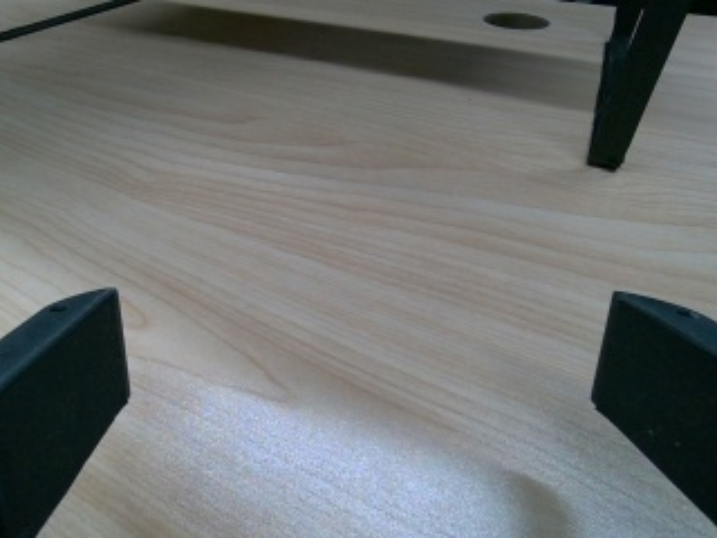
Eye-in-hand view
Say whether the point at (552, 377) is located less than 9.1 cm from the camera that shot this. No.
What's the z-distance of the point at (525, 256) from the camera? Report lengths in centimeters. 22.8 cm.
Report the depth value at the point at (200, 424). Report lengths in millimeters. 152 mm.
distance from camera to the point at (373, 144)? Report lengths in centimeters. 30.4 cm.
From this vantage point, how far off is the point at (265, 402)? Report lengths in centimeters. 16.0 cm.
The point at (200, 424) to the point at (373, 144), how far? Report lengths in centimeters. 20.6 cm.
